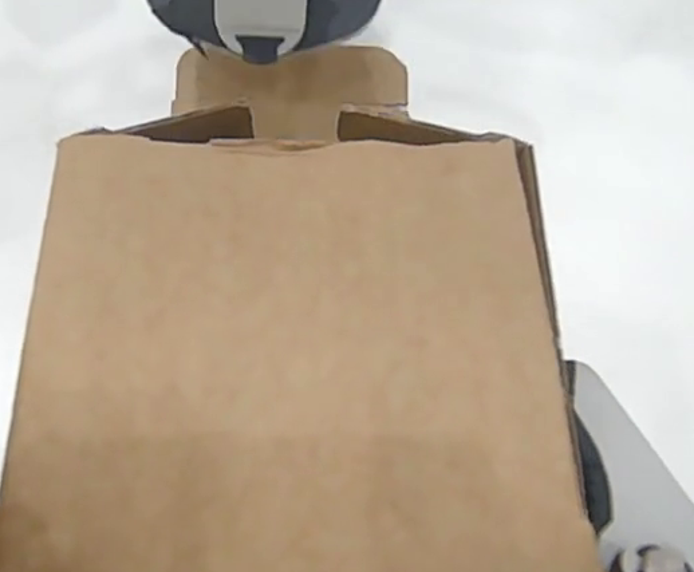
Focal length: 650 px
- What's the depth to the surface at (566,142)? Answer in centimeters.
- The camera is 22.6 centimeters from the surface at (566,142).
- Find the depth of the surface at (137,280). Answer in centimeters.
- Depth: 9.6 centimeters.
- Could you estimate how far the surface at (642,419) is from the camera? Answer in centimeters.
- Close to 18.0 centimeters.
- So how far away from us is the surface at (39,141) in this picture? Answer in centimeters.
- Roughly 21.0 centimeters from the viewpoint.
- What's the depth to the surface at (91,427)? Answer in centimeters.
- That's 8.5 centimeters.
